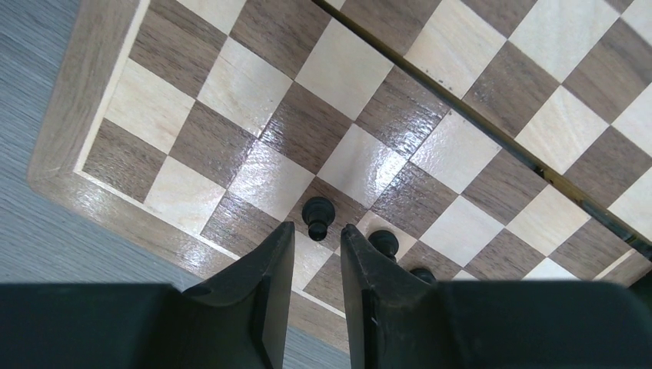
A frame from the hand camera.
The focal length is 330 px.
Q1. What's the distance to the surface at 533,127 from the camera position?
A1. 5.6 in

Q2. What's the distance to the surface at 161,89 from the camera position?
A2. 5.5 in

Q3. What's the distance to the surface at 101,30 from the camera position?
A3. 5.1 in

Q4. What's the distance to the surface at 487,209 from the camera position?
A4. 6.3 in

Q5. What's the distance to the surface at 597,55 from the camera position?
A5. 5.2 in

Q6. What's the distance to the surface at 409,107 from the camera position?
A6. 5.5 in

